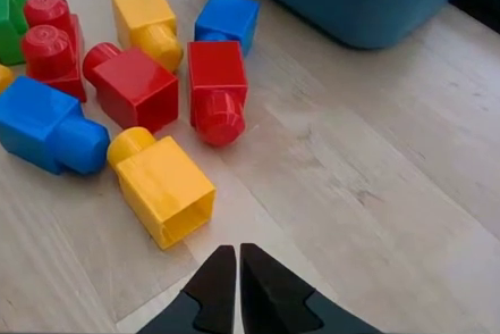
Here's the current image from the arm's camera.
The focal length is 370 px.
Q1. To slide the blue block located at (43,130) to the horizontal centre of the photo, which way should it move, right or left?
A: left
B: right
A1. B

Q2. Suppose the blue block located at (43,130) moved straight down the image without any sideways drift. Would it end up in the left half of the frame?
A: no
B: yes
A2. B

